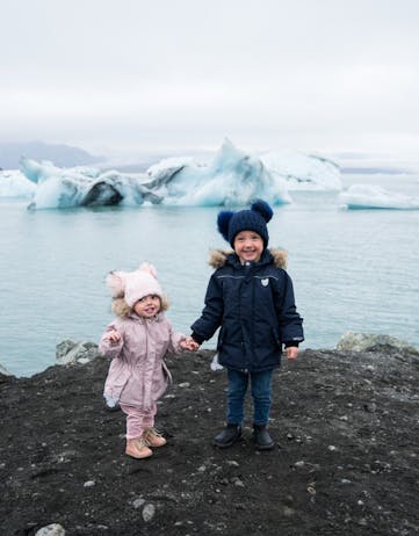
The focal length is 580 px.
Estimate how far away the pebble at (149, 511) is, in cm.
282.0
